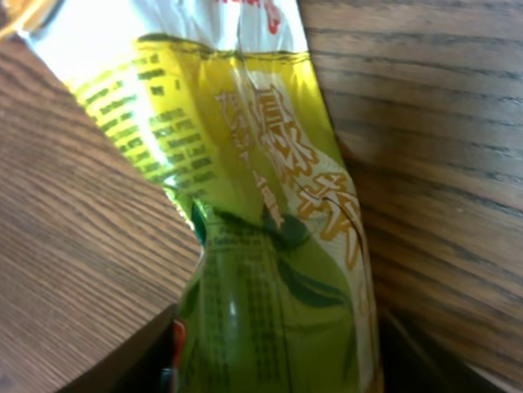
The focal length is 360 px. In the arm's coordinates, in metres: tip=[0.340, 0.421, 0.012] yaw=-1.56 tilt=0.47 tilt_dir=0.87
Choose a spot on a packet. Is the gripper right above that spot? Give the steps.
Packet: pixel (186, 73)
Where the gripper would land: (281, 326)
Offset right in the picture ≈ -0.013 m
Offset up in the picture ≈ 0.062 m
Picture right, in the arm's axes = (cos(yaw), sin(yaw)) = (cos(-1.56), sin(-1.56)) = (0.011, -1.000)
Picture up, in the arm's axes = (-sin(yaw), cos(yaw)) = (1.000, 0.011)
Move = offset right × picture right + offset up × picture up = -0.013 × (0.011, -1.000) + 0.062 × (1.000, 0.011) = (0.062, 0.014) m
Target = tip + move = (0.340, 0.421) + (0.062, 0.014) = (0.402, 0.435) m
Length of the move = √(0.062² + 0.014²) = 0.064 m
Lined up (within 0.02 m)? 0.064 ≥ 0.02, so no
